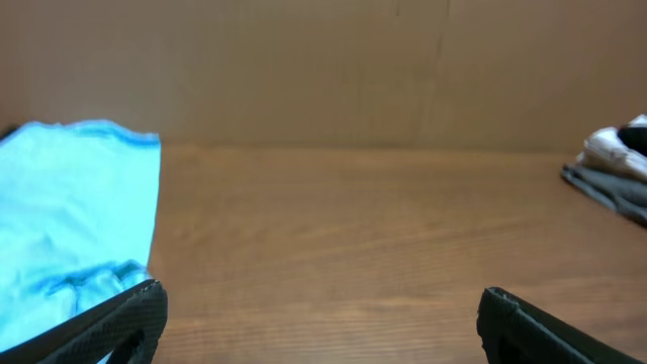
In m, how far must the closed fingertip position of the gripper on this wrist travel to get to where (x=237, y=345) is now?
0.212

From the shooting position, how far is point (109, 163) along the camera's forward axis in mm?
477

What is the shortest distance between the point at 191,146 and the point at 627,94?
96.8 centimetres

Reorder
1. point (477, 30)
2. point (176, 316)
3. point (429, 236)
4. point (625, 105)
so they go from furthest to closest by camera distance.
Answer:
point (625, 105), point (477, 30), point (429, 236), point (176, 316)

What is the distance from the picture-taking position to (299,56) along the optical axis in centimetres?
55.7

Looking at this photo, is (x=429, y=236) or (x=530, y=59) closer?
(x=429, y=236)

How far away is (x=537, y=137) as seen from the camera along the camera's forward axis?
76.8 centimetres

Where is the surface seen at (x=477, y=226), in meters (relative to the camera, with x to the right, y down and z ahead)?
(0.217, 0.063, 0.466)

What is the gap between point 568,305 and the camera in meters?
0.351

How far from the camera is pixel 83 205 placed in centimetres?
38.1

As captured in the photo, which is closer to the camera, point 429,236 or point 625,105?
point 429,236

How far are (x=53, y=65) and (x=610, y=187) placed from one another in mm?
931

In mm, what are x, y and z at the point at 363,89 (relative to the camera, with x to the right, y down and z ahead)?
(72, -175, 614)

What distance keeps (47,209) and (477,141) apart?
762mm

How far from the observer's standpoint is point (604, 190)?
58.0 cm

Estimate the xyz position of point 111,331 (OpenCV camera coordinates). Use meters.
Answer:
(-0.047, 0.033, 0.072)

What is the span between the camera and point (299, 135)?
63.4 cm

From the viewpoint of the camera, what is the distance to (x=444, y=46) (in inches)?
23.85

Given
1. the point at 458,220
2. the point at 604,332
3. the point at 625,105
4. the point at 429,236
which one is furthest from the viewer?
the point at 625,105

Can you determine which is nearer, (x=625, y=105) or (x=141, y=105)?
(x=141, y=105)

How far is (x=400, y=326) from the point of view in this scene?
304 millimetres

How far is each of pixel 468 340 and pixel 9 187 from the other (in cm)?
52.1

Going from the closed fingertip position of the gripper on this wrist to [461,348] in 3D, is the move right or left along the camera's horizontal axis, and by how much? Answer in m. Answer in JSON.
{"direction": "right", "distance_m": 0.123}

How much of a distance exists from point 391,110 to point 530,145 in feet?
1.252

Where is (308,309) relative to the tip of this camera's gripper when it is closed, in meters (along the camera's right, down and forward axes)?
(-0.014, 0.086, 0.212)

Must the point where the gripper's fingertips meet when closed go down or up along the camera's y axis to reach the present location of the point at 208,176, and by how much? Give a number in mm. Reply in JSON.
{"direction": "up", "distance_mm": 43}

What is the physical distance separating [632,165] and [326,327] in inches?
23.39
